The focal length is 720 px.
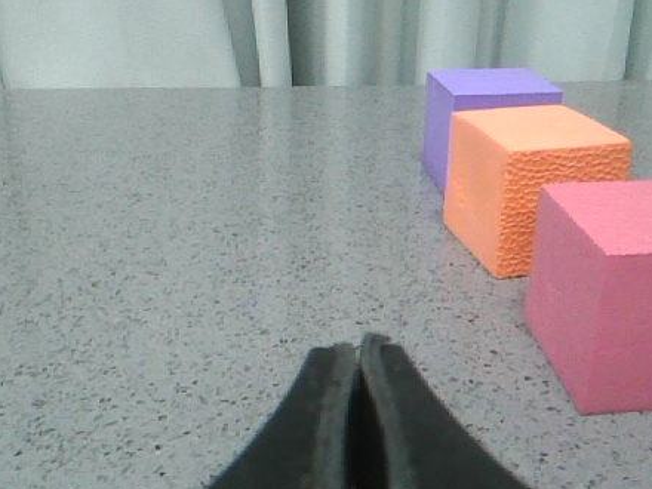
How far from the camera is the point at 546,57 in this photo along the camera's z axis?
65.8 cm

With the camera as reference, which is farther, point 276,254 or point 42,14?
point 42,14

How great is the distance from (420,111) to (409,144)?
0.274 ft

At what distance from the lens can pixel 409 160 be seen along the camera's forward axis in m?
0.47

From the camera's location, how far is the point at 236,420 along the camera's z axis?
0.781 ft

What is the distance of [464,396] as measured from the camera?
0.25 metres

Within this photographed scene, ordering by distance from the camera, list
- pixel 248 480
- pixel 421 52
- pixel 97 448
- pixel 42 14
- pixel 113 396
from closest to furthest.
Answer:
pixel 248 480 < pixel 97 448 < pixel 113 396 < pixel 42 14 < pixel 421 52

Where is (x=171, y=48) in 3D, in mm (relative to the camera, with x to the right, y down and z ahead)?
(-131, -166, 617)

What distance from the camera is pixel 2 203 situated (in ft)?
1.32

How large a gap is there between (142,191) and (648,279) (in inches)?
11.27

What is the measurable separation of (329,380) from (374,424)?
0.035 ft

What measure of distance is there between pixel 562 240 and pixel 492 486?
184 millimetres

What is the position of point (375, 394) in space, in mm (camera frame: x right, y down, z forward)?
(7, 21, 100)

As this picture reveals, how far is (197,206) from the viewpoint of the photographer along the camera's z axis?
397mm

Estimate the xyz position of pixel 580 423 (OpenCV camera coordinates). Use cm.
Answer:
(8.2, 5.7, 23.4)

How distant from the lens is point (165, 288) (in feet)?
1.04

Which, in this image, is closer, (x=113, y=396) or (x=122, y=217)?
(x=113, y=396)

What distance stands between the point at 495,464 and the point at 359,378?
0.03 metres

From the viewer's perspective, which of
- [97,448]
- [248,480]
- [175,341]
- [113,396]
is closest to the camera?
[248,480]

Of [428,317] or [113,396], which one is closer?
[113,396]

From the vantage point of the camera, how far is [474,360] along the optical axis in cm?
26.6

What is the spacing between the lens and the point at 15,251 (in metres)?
0.35
